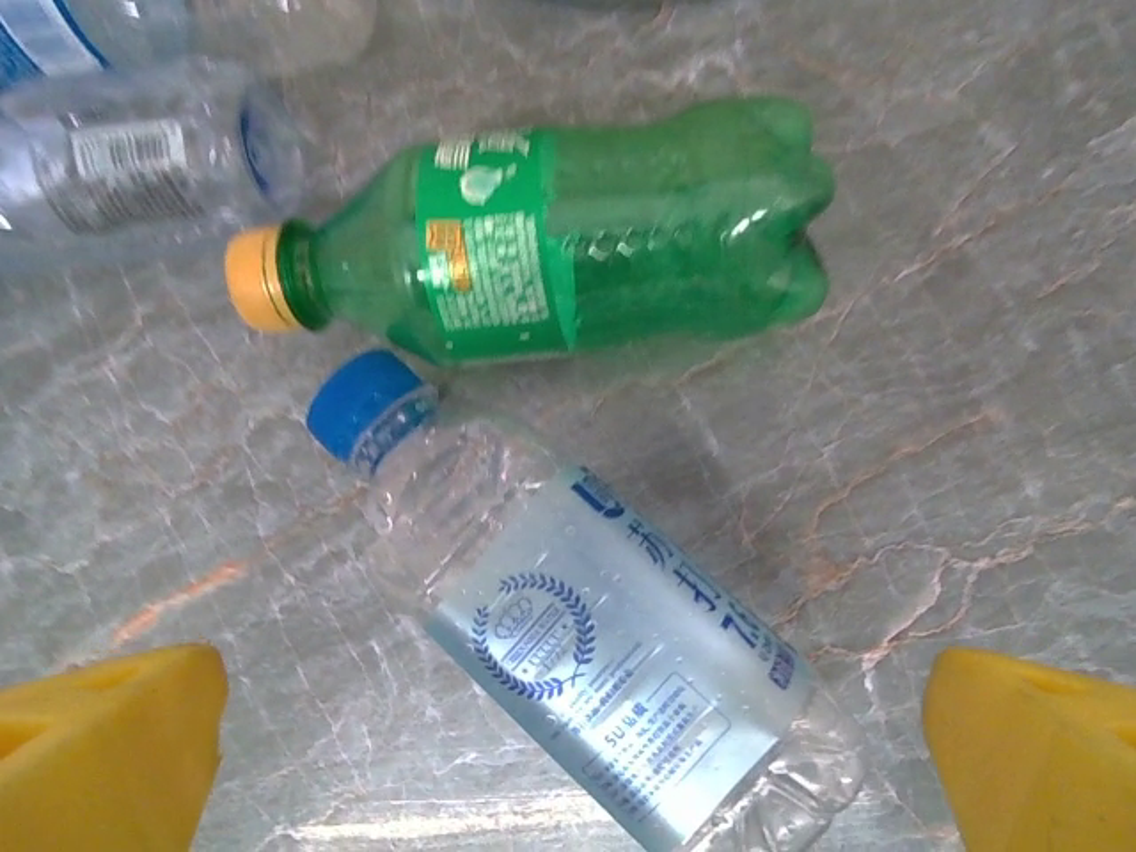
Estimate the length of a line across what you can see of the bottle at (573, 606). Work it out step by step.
Actual size ≈ 5.5 cm
Opposite edges: (488, 695), (652, 526)
Apparent size = sqrt((652 - 488)^2 + (695 - 526)^2) = 235 px
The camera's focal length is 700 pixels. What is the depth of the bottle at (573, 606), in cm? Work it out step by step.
Depth = focal length * actual size / apparent size = 700 * 5.5 / 235 = 16.4 cm
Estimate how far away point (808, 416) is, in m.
0.208
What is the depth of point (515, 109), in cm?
23.0
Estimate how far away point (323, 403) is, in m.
0.185
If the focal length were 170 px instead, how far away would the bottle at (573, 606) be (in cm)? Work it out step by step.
Depth = focal length * actual size / apparent size = 170 * 5.5 / 235 = 4.0 cm
